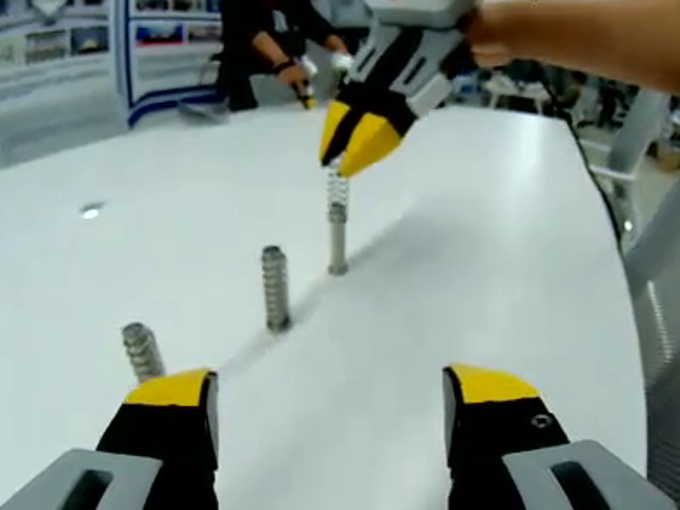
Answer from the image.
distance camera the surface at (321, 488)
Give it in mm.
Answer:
138 mm.
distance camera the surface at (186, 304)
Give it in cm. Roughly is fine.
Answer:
25 cm.
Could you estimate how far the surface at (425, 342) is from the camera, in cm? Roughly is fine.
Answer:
22 cm.
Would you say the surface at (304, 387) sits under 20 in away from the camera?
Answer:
Yep.
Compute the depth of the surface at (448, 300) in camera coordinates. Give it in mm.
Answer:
262 mm.
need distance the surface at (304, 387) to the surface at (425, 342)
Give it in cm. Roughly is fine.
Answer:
8 cm.
